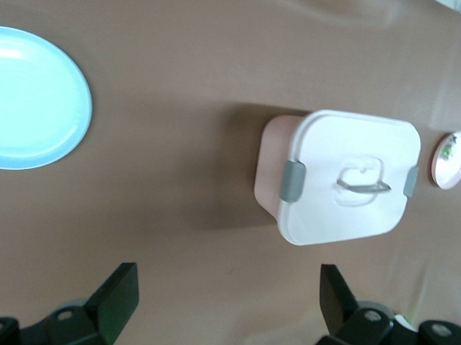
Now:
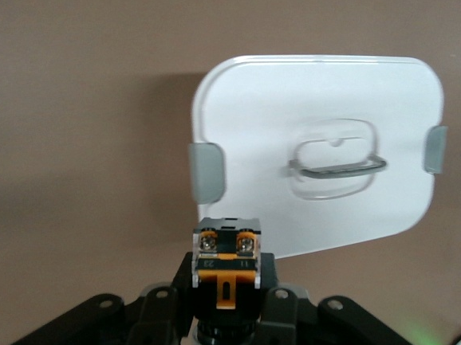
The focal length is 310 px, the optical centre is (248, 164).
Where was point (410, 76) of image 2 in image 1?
[406, 134]
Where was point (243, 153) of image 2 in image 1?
[315, 171]
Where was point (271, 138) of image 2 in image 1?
[331, 164]
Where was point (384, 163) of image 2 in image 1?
[389, 188]
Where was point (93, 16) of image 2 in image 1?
[208, 53]
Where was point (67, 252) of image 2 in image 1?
[148, 228]
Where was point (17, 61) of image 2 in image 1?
[150, 77]
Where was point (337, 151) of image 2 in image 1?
[362, 176]
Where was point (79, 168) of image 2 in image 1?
[172, 164]
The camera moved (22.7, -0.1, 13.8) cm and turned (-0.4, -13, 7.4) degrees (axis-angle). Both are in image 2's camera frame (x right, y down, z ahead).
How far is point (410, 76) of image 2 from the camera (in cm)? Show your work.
In image 1: (406, 134)
Lens distortion: small
Corrected for the turn = (406, 134) rotated by (0.4, 13, -7.4) degrees = (502, 98)
Shift in x = 502 - 410 = 92 px
Pixels from centre = 502 - 248 = 254 px
Depth = (focal length * move right - pixels from centre * move ahead) / shift = (310 * 22.7 - 254 * 13.8) / 92 = (7037 - 3505.2) / 92 = 3531.8 / 92 = 38.4 cm
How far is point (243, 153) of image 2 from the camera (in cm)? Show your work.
In image 1: (315, 171)
Lens distortion: small
Corrected for the turn = (315, 171) rotated by (0.4, 13, -7.4) degrees = (394, 155)
Shift in x = 394 - 243 = 151 px
Pixels from centre = 394 - 248 = 146 px
Depth = (focal length * move right - pixels from centre * move ahead) / shift = (310 * 22.7 - 146 * 13.8) / 151 = (7037 - 2014.8) / 151 = 5022.2 / 151 = 33.3 cm
